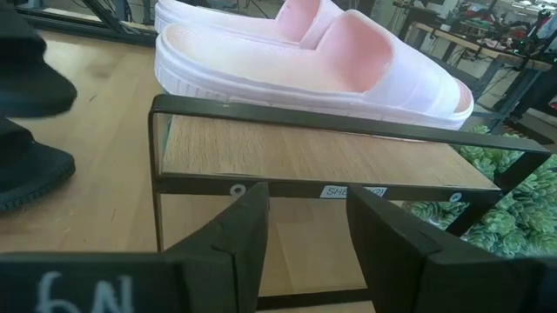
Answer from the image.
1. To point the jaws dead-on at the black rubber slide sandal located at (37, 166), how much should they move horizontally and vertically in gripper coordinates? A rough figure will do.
left 0.24 metres / down 0.05 metres
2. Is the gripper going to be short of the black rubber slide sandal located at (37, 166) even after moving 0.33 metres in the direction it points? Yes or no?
no
